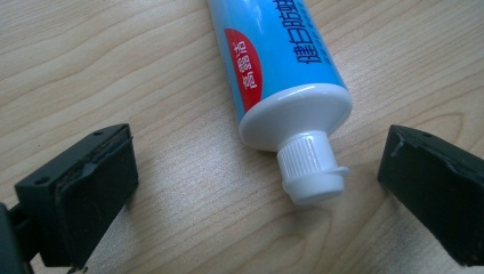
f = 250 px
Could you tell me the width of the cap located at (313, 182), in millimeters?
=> 15
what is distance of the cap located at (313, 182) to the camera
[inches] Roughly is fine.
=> 3
